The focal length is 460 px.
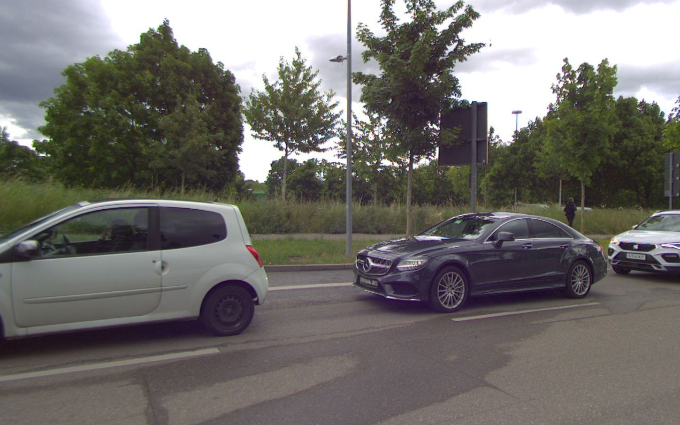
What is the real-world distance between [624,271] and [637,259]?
22.8 inches

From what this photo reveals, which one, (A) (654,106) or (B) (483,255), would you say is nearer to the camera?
(B) (483,255)

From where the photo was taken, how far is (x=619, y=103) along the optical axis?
33.2 meters

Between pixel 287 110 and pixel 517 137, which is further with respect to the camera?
pixel 517 137

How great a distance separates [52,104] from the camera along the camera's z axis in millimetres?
20642

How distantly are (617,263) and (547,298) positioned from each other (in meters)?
5.35

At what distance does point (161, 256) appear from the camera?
16.0 feet

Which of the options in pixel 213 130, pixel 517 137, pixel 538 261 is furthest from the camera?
pixel 517 137

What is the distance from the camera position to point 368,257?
6899 millimetres

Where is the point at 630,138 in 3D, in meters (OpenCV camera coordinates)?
(20.26, -4.98, 31.49)

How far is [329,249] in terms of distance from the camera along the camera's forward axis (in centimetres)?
1211

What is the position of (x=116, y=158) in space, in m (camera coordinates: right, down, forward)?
(-9.70, -2.26, 20.39)

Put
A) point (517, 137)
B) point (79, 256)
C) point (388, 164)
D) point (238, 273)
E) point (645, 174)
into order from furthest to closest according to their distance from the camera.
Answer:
1. point (645, 174)
2. point (517, 137)
3. point (388, 164)
4. point (238, 273)
5. point (79, 256)

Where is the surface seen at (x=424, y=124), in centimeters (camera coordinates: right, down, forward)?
(241, -241, 1308)

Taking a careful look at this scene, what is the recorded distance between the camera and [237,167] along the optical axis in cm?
2459

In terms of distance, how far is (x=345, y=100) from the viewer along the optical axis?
11.7 metres

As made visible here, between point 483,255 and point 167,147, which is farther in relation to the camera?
point 167,147

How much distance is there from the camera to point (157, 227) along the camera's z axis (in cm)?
508

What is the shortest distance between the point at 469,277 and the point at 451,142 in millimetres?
7888

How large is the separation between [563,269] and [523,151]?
28130mm

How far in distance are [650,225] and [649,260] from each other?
1109mm

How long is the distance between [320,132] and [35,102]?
1251 centimetres

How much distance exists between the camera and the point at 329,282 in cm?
844
